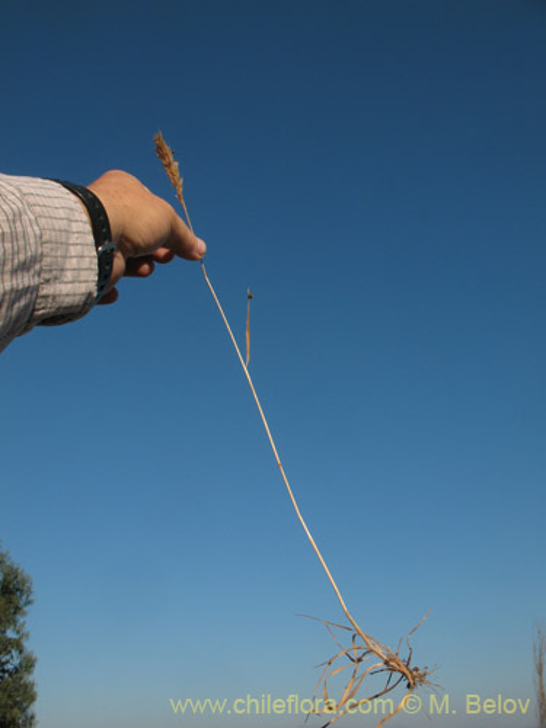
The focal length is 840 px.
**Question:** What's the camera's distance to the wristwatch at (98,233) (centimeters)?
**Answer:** 54.2 cm.

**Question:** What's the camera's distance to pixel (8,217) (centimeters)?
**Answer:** 45.4 cm.

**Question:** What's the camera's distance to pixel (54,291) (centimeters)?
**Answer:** 49.5 cm.

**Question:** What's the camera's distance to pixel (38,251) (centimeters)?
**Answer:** 47.7 cm.

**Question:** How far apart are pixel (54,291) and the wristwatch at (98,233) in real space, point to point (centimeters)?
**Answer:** 6.4 cm.

